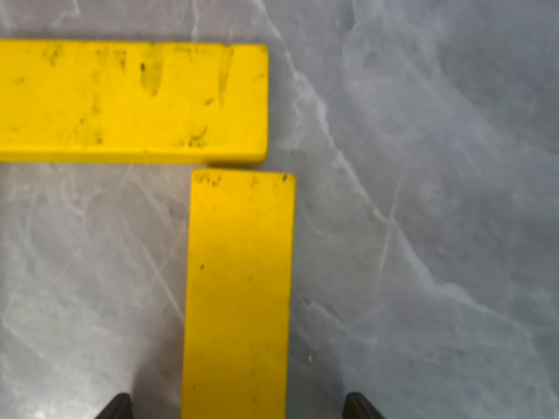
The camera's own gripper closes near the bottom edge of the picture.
forward gripper travel left to the skewed yellow block at (243, 204) (cm): 2
